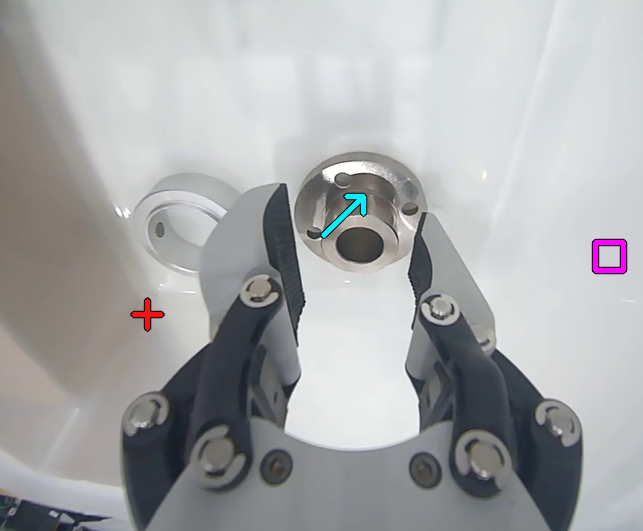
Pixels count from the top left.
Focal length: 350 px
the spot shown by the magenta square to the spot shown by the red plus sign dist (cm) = 23.6
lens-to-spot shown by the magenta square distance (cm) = 15.6
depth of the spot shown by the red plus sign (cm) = 19.5
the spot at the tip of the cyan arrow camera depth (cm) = 12.6
